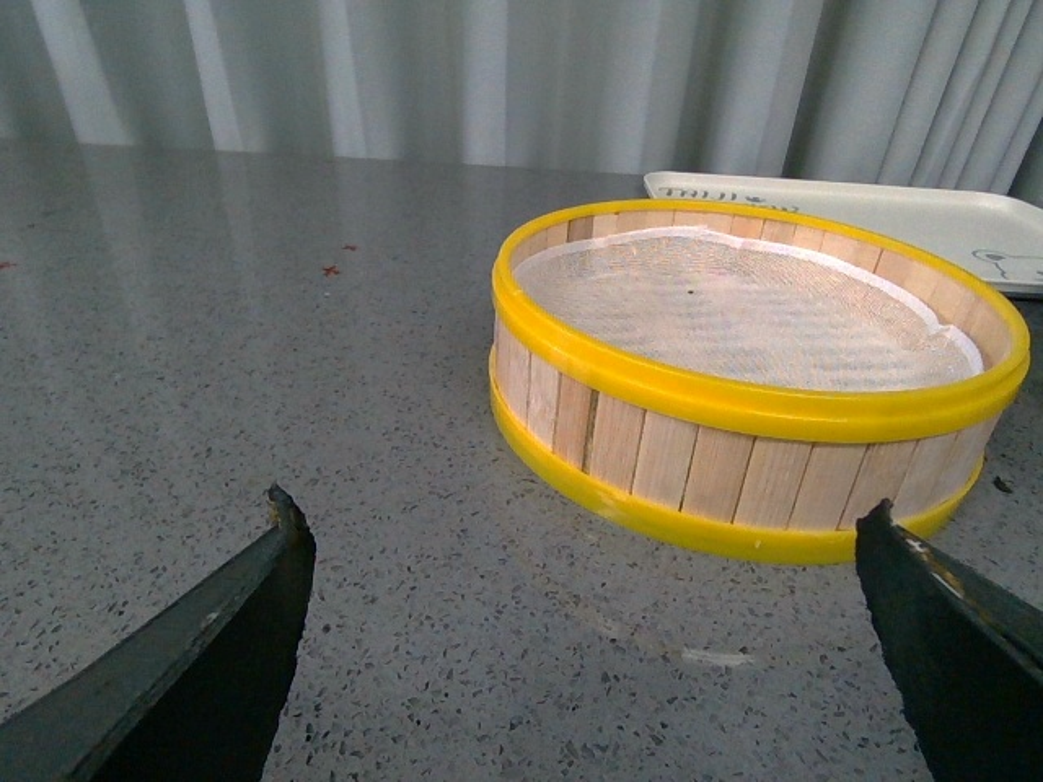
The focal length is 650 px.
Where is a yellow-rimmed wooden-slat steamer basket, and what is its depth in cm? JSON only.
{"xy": [719, 465], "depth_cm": 20.6}
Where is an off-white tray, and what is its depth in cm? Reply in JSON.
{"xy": [990, 235], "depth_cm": 58.6}
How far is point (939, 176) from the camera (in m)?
0.696
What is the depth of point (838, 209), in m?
0.655
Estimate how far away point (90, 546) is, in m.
0.214
